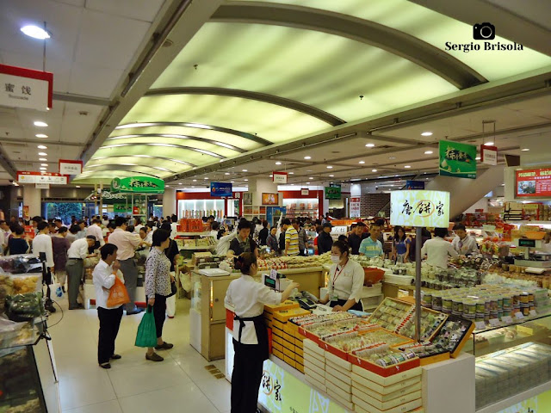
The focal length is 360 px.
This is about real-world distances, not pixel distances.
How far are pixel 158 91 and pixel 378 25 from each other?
441 cm

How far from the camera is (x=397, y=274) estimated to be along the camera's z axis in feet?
17.2

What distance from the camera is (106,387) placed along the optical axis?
13.4ft

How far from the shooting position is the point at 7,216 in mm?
24562

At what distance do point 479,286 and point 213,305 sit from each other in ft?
10.3

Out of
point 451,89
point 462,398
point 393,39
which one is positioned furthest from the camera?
point 451,89

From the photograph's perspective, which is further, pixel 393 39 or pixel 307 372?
pixel 393 39

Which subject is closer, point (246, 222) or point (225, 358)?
point (225, 358)

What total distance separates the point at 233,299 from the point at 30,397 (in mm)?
1642

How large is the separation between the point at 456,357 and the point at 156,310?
12.3 ft

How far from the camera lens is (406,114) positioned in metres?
7.23

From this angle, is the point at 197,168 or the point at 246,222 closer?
the point at 246,222

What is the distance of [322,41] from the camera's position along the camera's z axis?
5500mm

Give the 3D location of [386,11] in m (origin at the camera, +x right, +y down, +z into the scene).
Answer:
(1.41, -2.47, 4.59)

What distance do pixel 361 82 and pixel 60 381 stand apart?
646 centimetres

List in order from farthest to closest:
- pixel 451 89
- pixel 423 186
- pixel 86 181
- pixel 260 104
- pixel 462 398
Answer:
pixel 86 181 → pixel 423 186 → pixel 260 104 → pixel 451 89 → pixel 462 398

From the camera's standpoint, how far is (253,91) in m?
7.75

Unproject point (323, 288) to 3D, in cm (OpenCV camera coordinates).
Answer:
(67, 116, 510)

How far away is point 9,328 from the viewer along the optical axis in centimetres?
239

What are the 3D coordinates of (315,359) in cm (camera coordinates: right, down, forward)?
(28, 108, 257)

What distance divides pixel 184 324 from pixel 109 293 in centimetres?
220

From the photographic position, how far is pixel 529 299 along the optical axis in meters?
3.29

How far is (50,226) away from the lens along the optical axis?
1061 cm
